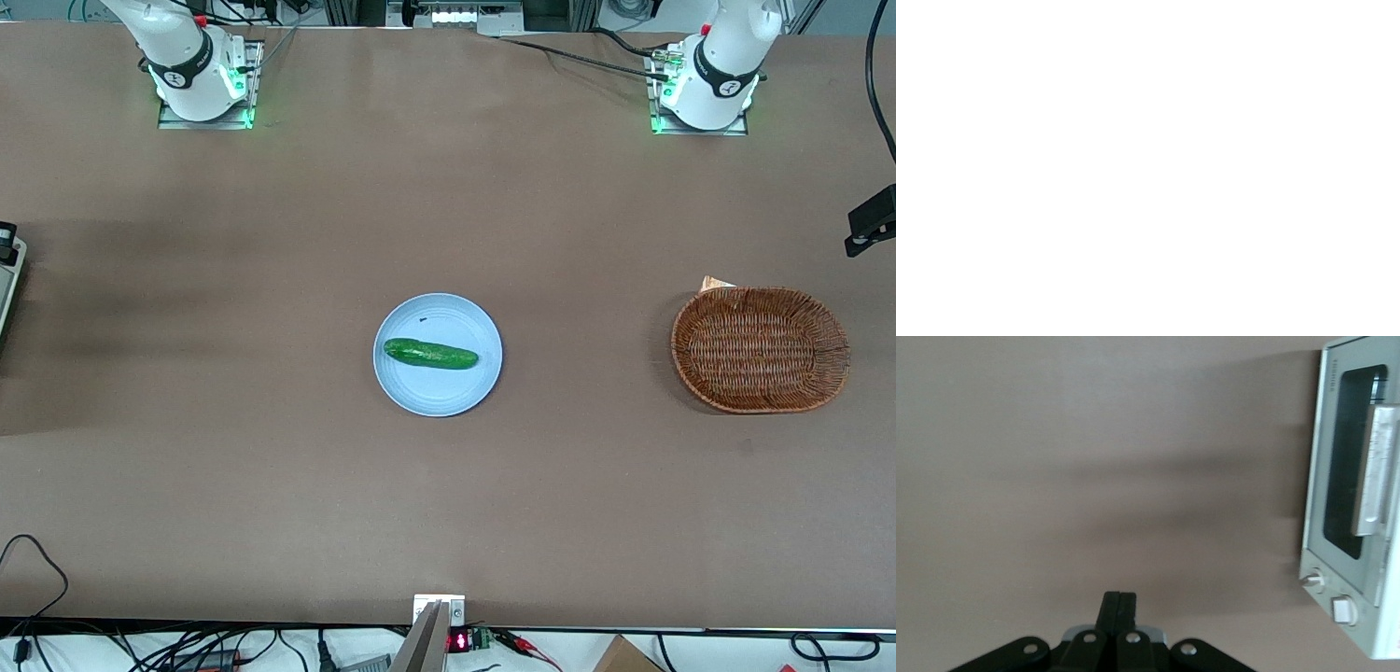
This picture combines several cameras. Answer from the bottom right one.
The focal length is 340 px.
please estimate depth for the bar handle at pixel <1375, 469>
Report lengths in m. roughly 0.333 m
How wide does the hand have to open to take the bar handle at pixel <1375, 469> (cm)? roughly 2.7 cm
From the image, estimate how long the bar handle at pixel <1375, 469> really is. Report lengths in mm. roughly 135 mm
